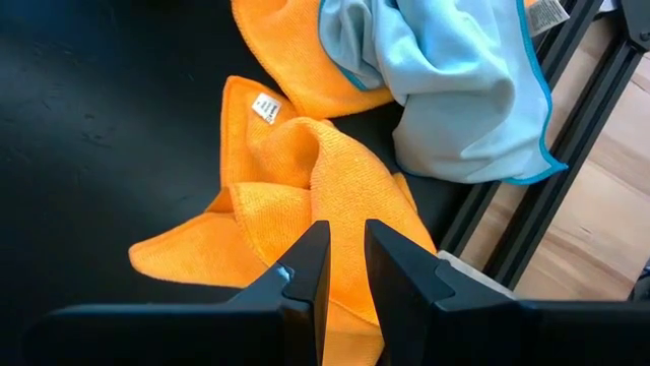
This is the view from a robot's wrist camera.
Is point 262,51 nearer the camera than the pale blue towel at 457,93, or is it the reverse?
The pale blue towel at 457,93 is the nearer one.
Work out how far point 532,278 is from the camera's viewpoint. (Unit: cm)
Estimated at 29.0 centimetres.
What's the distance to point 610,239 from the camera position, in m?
The depth is 0.299 metres.
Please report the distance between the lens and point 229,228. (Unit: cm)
About 25.8 centimetres.
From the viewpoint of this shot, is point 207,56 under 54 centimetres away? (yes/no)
Yes.
